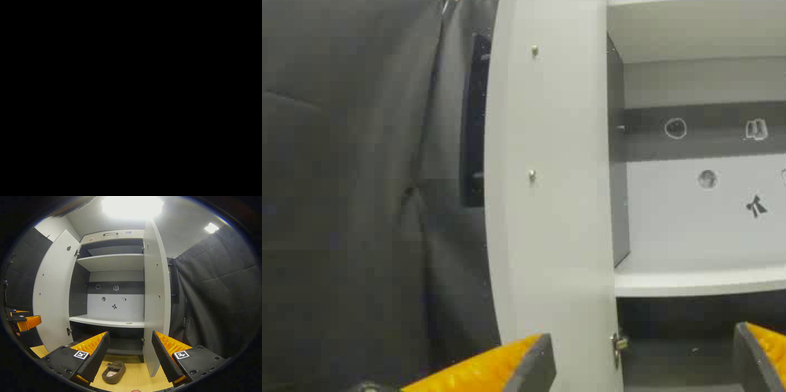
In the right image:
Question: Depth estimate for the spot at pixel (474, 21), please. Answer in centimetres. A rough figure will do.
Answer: 101 cm or so.

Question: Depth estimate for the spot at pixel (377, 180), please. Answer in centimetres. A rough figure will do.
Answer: 101 cm or so.

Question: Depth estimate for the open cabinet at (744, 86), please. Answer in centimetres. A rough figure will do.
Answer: 57 cm or so.

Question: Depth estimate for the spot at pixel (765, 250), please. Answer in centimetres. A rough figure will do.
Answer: 56 cm or so.

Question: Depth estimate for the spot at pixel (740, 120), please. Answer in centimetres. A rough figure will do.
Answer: 58 cm or so.

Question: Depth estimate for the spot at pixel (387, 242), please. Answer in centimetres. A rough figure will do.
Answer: 99 cm or so.

